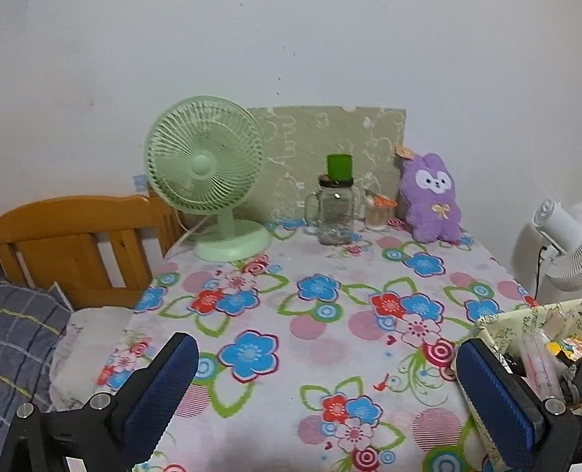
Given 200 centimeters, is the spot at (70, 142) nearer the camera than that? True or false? true
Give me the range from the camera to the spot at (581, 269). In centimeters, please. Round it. 54 centimeters
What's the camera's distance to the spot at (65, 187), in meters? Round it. 0.73 meters
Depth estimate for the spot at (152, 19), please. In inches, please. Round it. 22 inches
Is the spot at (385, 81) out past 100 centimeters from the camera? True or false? false
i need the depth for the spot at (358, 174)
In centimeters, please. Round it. 74 centimeters
